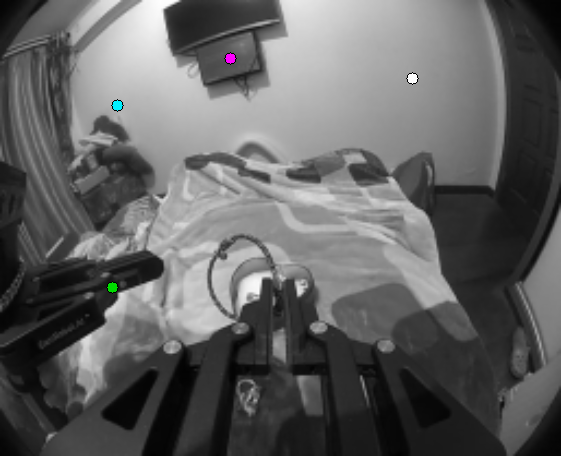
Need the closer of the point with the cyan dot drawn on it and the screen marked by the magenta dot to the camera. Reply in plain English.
Should be the screen marked by the magenta dot.
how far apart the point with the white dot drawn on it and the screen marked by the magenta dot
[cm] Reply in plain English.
Just about 114.4 cm.
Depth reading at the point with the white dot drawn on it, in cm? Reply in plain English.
89.4 cm.
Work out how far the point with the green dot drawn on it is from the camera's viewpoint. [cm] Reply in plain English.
Around 10.5 cm.
